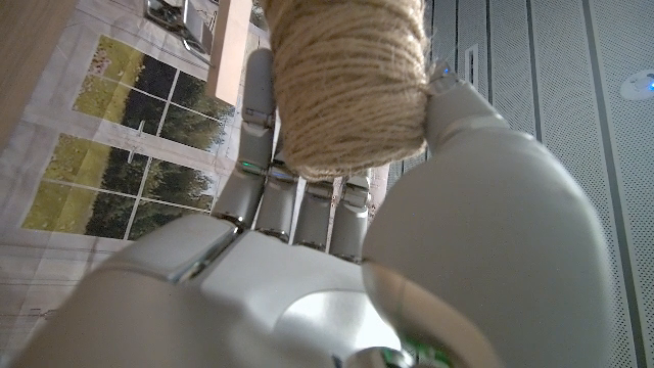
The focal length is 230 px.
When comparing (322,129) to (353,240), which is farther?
(353,240)

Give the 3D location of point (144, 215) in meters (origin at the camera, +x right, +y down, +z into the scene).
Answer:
(-0.361, 0.041, 0.439)

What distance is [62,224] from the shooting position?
14.97 inches

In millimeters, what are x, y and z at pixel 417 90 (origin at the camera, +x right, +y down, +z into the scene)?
(32, -35, 84)

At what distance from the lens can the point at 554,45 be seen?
114.2 centimetres

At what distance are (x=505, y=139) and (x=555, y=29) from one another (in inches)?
68.05

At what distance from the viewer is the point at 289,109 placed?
87 millimetres

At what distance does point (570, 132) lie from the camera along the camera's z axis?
1.003m

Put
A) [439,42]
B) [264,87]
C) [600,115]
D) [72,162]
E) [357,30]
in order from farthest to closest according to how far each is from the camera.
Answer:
1. [439,42]
2. [600,115]
3. [72,162]
4. [264,87]
5. [357,30]

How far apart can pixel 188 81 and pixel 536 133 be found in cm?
143.4

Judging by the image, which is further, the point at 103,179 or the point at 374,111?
the point at 103,179

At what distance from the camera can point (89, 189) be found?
401 millimetres

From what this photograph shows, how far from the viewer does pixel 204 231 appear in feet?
0.246

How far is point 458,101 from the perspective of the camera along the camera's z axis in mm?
80

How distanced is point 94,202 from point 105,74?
225mm

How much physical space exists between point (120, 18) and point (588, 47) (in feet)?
5.650

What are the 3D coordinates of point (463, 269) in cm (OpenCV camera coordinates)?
(2.6, 1.4, 4.6)

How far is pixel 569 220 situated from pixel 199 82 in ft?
2.060

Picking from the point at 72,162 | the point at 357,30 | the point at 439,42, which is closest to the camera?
the point at 357,30

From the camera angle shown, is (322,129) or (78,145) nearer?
(322,129)

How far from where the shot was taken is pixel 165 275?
5.5 centimetres

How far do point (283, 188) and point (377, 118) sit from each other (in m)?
0.057

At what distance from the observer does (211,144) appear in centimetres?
51.4
